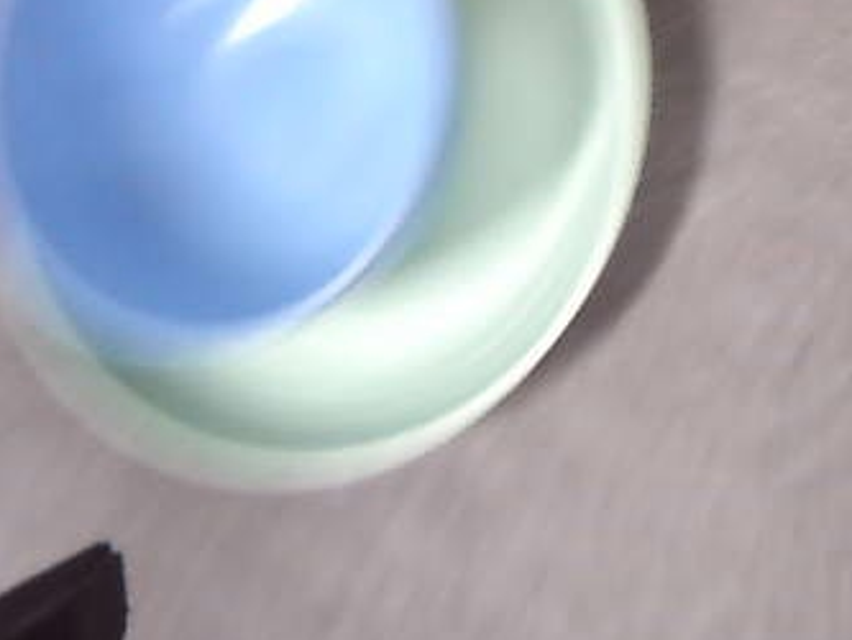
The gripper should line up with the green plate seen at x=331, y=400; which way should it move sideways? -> Left
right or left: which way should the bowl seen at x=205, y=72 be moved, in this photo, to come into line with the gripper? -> Right
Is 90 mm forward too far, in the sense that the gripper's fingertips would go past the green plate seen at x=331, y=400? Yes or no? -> No
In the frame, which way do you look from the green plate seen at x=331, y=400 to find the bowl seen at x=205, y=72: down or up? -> Up
